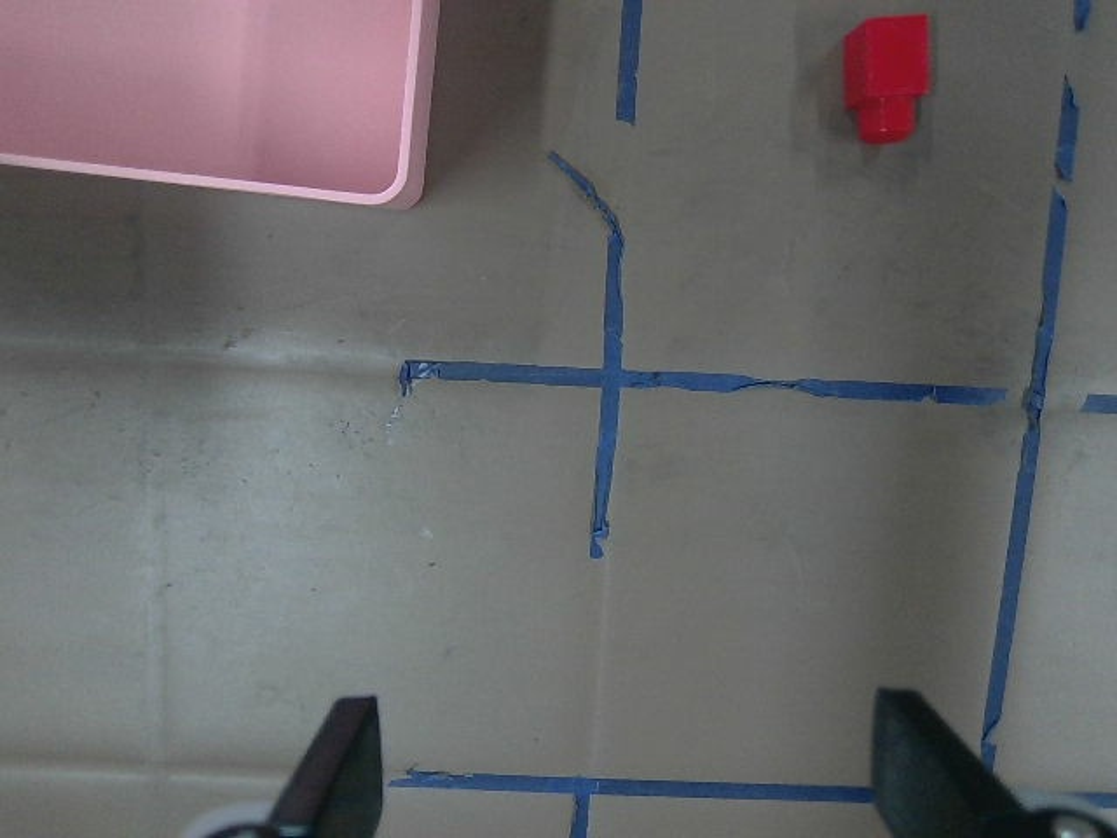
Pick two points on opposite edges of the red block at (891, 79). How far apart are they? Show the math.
Real size ≈ 4.2 cm
Edges: (843, 79), (931, 79)
Size in pixels = 931 - 843 = 88 px
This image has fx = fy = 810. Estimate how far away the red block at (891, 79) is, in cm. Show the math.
Distance = focal length · real size / size in pixels = 810 · 4.2 / 88 = 38.7 cm
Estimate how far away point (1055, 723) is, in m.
0.480
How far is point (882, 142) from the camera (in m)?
0.419
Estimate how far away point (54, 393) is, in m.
0.439
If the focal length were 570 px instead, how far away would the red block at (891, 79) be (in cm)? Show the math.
Distance = focal length · real size / size in pixels = 570 · 4.2 / 88 = 27.2 cm
